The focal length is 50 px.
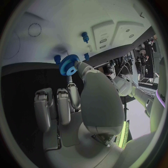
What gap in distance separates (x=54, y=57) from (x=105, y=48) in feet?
0.661

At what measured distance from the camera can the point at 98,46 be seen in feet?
0.478

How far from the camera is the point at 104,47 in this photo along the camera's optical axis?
0.158m

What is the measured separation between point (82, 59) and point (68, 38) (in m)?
0.157

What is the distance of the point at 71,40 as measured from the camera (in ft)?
0.322

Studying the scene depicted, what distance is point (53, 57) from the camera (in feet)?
0.417

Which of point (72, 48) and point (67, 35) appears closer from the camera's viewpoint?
point (67, 35)

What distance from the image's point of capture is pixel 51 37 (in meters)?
0.064

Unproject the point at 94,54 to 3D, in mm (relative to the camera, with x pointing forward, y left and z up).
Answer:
(230, -62, 126)

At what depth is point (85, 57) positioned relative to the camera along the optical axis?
0.197 meters

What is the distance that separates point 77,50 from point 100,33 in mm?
89

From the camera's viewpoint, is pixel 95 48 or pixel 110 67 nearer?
pixel 95 48

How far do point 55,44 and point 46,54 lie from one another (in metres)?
0.038

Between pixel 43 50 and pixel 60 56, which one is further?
pixel 60 56

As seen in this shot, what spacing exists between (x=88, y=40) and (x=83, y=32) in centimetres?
2.0

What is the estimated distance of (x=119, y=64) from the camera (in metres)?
0.584

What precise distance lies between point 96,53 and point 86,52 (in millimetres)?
65

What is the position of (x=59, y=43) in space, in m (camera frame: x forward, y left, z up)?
(0.090, 0.056, 0.079)

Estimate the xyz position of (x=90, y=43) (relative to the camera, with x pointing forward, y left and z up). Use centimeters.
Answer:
(13.2, -2.4, 10.6)

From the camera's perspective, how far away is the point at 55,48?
0.097m

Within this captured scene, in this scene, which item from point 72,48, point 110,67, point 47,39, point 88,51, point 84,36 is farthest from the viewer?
point 110,67

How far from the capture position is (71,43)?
4.25 inches

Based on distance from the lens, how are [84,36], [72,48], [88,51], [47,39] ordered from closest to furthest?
[47,39]
[84,36]
[72,48]
[88,51]
